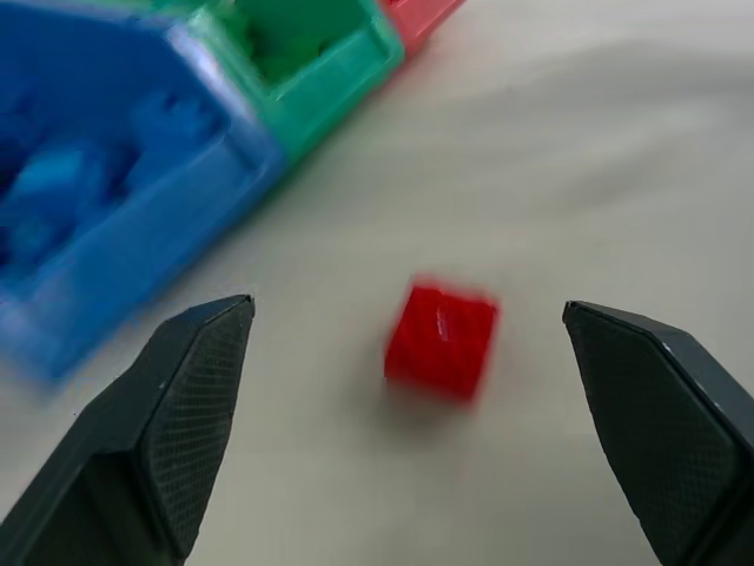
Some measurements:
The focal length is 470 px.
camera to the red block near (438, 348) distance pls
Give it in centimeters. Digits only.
14.4
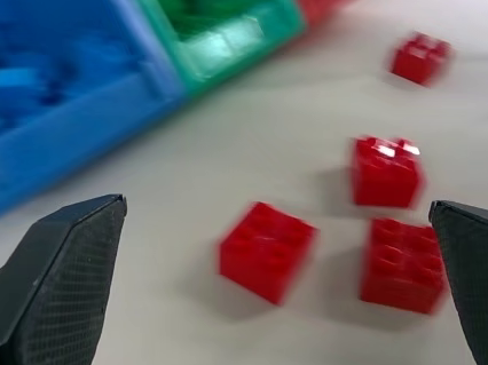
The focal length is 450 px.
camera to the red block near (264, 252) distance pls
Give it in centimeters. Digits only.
17.9
